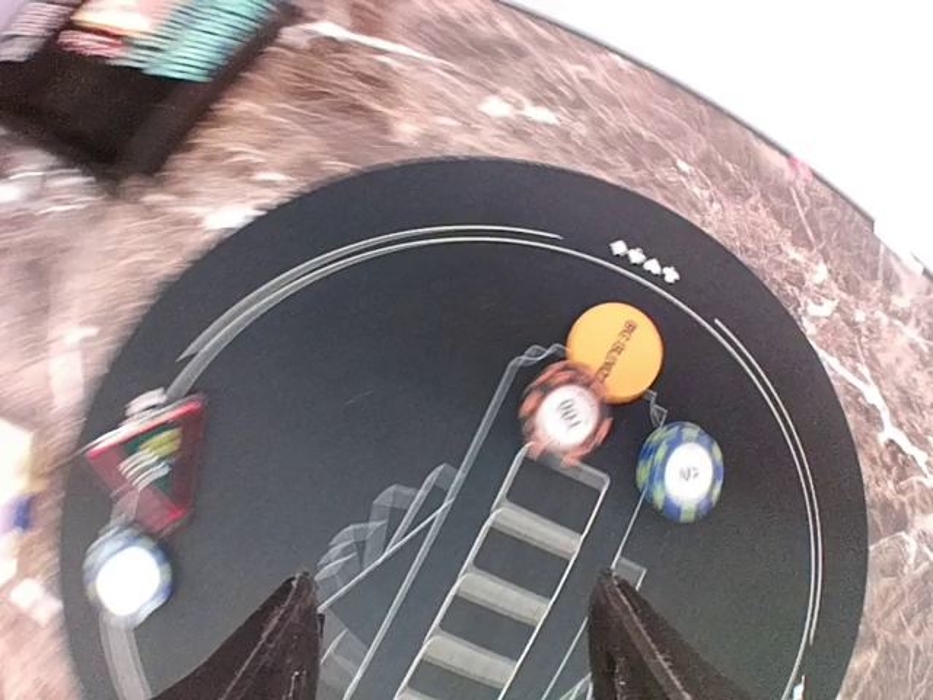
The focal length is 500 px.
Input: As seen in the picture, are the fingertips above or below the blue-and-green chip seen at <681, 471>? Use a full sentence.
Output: The fingertips appear below the blue-and-green chip seen at <681, 471> in the picture.
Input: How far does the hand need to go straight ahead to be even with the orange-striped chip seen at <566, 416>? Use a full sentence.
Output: Depth-wise, along the approach, the orange-striped chip seen at <566, 416> lies in front of the fingers by 128 millimetres.
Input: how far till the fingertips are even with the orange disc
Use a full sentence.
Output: Measured along the approach axis, the fingertips are short of the orange disc by 156 millimetres.
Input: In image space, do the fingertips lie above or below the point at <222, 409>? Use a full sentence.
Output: The fingertips appear below the point at <222, 409> in the 2D image.
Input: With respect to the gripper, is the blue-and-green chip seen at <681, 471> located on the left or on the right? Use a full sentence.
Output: From the hand's current position, the blue-and-green chip seen at <681, 471> is to the right.
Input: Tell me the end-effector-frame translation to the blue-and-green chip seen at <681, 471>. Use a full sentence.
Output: In gripper coordinates, the offset from the fingertips to the blue-and-green chip seen at <681, 471> is 106 millimetres right, 56 millimetres down and 107 millimetres forward.
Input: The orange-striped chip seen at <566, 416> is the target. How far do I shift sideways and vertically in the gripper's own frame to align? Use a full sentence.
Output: The sideways and vertical offset from the gripper's axis to the orange-striped chip seen at <566, 416> is 51 millimetres right and 37 millimetres down.
